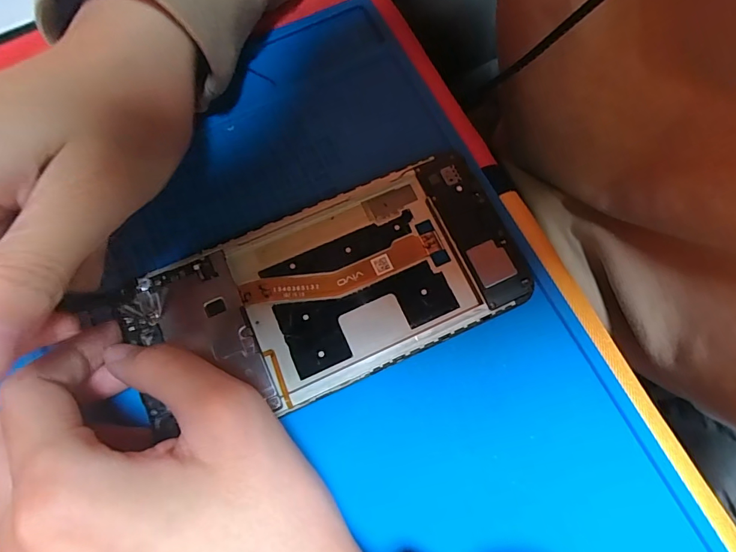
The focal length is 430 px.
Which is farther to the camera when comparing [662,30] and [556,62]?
[556,62]

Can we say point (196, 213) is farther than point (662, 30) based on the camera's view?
No

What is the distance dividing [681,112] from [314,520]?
27.7 centimetres

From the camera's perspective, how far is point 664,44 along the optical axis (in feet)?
0.739

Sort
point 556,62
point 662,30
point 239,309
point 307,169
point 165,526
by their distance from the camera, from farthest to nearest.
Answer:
point 556,62
point 662,30
point 307,169
point 239,309
point 165,526

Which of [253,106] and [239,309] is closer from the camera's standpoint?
[239,309]

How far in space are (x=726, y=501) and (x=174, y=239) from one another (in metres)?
0.478

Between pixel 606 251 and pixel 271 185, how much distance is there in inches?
10.54

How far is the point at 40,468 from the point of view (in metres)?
0.102

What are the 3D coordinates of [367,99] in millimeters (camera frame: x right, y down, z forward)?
(0, -80, 196)

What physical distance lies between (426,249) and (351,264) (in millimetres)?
31

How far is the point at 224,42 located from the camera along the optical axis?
0.162m

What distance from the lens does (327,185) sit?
18.4cm

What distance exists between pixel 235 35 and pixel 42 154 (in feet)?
0.292

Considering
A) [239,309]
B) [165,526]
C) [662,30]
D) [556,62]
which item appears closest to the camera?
[165,526]

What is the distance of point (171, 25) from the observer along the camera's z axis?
14.4 cm

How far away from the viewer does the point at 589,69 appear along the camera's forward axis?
256 millimetres

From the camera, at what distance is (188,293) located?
16.5cm

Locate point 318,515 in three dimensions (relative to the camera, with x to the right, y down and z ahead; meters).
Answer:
(-0.014, 0.067, 0.122)

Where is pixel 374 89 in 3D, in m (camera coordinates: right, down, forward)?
(0.003, -0.086, 0.198)

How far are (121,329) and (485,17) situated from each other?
0.530 metres

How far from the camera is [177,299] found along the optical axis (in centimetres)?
16.4

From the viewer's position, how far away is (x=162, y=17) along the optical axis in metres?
0.142
